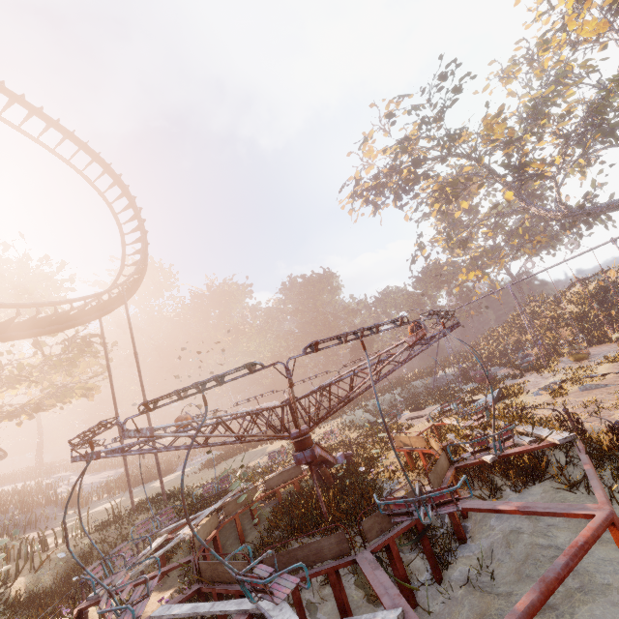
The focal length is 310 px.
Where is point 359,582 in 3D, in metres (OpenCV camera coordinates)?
(1.02, 5.58, 6.32)

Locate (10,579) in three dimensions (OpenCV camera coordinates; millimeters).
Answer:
(-10654, 9621, 11016)

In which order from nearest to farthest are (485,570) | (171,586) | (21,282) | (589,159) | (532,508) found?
(532,508), (485,570), (171,586), (21,282), (589,159)

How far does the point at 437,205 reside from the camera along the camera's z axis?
35000 millimetres

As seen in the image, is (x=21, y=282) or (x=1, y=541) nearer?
(x=1, y=541)

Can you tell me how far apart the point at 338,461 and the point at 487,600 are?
26.0 feet

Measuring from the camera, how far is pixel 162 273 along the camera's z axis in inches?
2751

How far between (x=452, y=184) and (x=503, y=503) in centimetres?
3273

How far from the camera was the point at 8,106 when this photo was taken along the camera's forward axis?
1702 cm

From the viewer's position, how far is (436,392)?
27625 mm

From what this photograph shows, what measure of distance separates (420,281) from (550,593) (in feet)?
220

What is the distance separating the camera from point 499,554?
5.43 metres

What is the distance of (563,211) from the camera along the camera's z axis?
1118 inches

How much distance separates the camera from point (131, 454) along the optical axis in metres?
6.44

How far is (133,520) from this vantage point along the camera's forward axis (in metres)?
13.4

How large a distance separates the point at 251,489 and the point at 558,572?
919 centimetres

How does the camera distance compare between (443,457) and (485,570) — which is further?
(443,457)

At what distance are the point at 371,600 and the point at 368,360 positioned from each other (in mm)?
4800

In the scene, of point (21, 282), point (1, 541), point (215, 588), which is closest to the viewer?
point (215, 588)

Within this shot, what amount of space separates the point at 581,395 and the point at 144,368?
227 ft

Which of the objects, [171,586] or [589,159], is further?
[589,159]

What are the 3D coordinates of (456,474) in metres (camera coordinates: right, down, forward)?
(3.70, 4.17, 7.82)

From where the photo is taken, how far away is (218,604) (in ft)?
16.6
